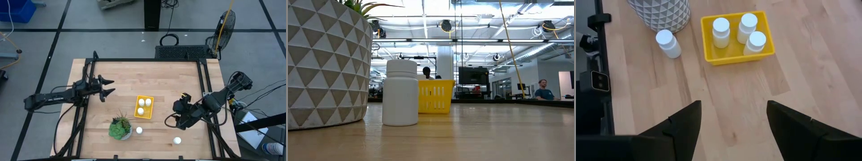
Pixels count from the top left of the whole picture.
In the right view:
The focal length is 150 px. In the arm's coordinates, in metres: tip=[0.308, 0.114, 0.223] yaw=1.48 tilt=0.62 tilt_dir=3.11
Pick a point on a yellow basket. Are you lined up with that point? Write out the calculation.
Yellow basket: at (737, 38)
Spot straight below the gripper: (728, 115)
Offset right in the image ≈ 0.025 m
Offset up in the image ≈ 0.194 m
Image right, in the arm's axes = (cos(yaw), sin(yaw)) = (cos(1.48), sin(1.48)) = (0.091, 0.996)
Image up, in the arm's axes = (-sin(yaw), cos(yaw)) = (-0.996, 0.091)
Move = offset right × image right + offset up × image up = 0.025 × (0.091, 0.996) + 0.194 × (-0.996, 0.091) = (-0.191, 0.043) m
New position = tip + move = (0.308, 0.114) + (-0.191, 0.043) = (0.117, 0.157) m
Distance to move = √((-0.191)² + 0.043²) = 0.196 m
Lined up (within 0.02 m)? 0.196 ≥ 0.02, so no
